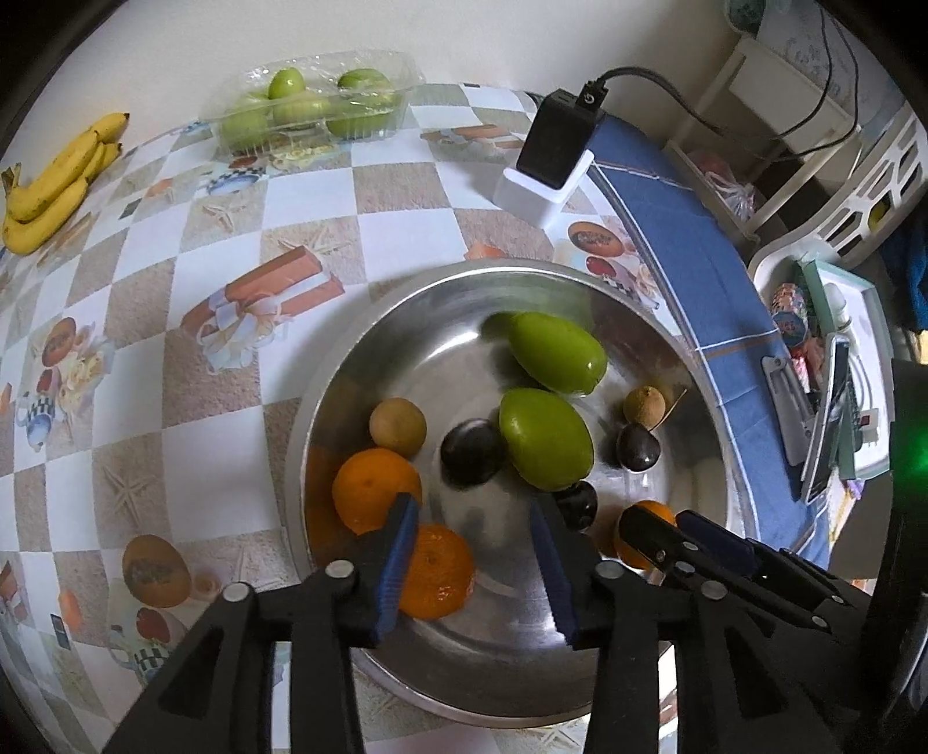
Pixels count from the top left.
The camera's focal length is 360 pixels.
Operator: need width of the dark plum-like fruit seen at (471, 451)
Use inches. Format: JSON
Robot: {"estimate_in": 1.2}
Operator: Tell me the distance from the viewpoint to the dark plum-like fruit seen at (471, 451). Use inches. Format: JSON
Robot: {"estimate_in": 6.1}
Operator: What's the camera's distance to the bowl seen at (494, 663) (inches)? Format: JSON
Robot: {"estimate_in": 5.6}
